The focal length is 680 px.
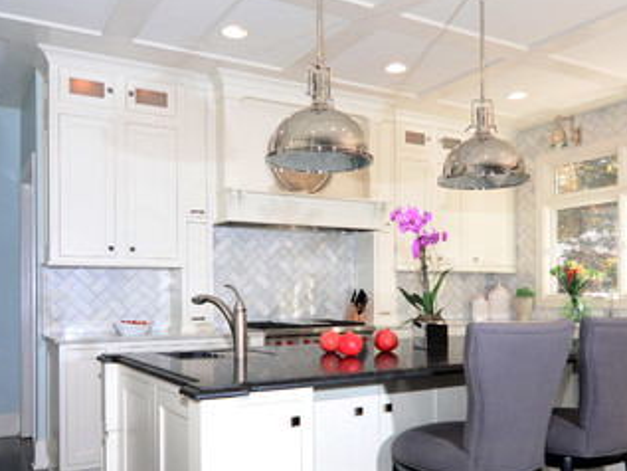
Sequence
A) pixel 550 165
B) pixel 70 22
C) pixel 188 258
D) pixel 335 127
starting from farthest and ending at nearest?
pixel 550 165 > pixel 188 258 > pixel 70 22 > pixel 335 127

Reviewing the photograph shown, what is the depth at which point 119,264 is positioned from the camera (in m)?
4.70

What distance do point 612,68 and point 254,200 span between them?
2.74 m

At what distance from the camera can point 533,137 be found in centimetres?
639

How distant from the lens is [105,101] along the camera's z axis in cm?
477

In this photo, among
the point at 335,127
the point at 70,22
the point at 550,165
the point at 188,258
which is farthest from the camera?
the point at 550,165

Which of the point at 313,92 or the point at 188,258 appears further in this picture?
the point at 188,258

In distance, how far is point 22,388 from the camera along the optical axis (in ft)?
18.6

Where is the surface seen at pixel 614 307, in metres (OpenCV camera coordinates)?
(2.55, 0.61, 5.45)

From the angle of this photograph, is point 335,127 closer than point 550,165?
Yes

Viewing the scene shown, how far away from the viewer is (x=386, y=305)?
5.57 metres

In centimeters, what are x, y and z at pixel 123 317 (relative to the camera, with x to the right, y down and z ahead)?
(-136, 61, 509)

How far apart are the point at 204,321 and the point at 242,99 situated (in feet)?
5.32

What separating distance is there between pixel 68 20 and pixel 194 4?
794mm

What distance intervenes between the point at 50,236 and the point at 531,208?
4187mm

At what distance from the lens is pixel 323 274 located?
228 inches

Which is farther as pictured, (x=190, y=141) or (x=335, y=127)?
(x=190, y=141)

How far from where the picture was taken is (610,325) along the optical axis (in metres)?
2.36

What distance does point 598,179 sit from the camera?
227 inches

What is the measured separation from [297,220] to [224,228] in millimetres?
636

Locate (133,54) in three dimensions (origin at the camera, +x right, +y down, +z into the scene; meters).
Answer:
(-1.14, -1.16, 4.66)

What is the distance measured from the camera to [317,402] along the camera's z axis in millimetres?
2405

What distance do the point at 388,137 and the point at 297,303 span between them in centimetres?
161
